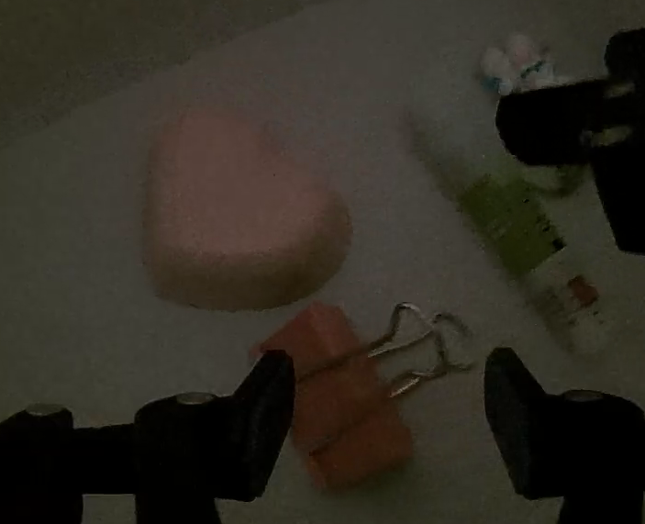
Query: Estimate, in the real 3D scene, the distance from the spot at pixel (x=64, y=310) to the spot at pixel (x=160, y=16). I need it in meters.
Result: Roughly 0.10 m
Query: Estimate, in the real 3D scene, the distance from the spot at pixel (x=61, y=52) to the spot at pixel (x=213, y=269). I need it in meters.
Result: Roughly 0.09 m
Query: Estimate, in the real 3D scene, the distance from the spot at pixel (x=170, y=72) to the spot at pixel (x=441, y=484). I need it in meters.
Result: Roughly 0.17 m
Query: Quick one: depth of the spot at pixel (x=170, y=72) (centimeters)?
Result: Roughly 24 cm
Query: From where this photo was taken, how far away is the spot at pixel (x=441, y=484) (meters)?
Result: Roughly 0.20 m
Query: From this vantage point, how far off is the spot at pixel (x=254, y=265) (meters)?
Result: Roughly 0.20 m
